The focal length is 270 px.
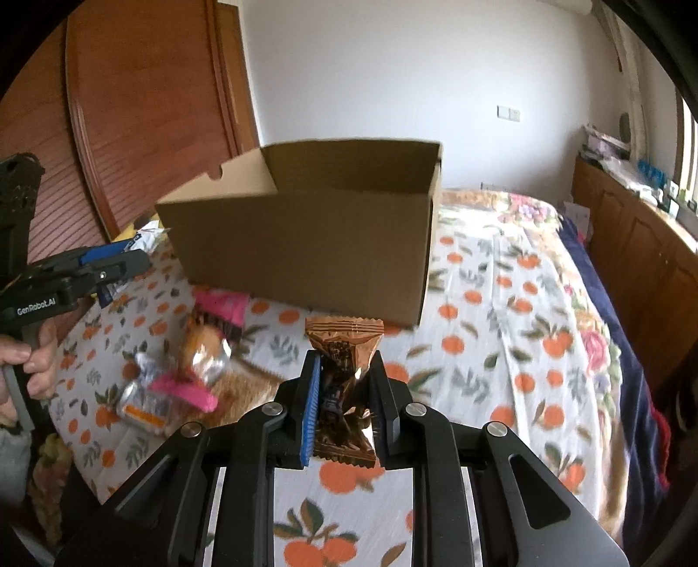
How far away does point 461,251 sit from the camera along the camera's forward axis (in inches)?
12.59

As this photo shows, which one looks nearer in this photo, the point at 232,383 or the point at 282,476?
the point at 282,476

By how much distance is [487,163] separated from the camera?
1576 millimetres

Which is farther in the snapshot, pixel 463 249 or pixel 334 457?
pixel 463 249

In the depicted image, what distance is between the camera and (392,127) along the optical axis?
5.442 ft

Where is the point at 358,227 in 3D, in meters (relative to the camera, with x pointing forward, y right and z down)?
(0.186, 0.011, -0.043)

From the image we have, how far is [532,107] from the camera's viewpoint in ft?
3.82

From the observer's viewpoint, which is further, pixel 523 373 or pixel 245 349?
pixel 245 349

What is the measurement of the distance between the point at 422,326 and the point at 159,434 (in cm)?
25.8

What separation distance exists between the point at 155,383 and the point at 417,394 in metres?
0.21

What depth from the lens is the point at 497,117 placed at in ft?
4.37

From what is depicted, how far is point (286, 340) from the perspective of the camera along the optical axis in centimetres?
24.1

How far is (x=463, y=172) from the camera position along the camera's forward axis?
169.7cm

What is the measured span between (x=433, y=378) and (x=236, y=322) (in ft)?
0.55

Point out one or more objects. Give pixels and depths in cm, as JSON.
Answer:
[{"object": "brown wrapper", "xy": [345, 384], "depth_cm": 10.4}, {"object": "bed", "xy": [502, 327], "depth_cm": 22.1}, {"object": "box", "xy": [306, 244], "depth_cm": 21.4}, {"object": "pouch", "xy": [144, 238], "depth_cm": 16.3}]

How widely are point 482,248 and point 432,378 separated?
214 mm

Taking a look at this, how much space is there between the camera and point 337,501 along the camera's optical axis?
13.1cm

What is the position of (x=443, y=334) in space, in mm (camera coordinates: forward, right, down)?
(227, 91, 41)
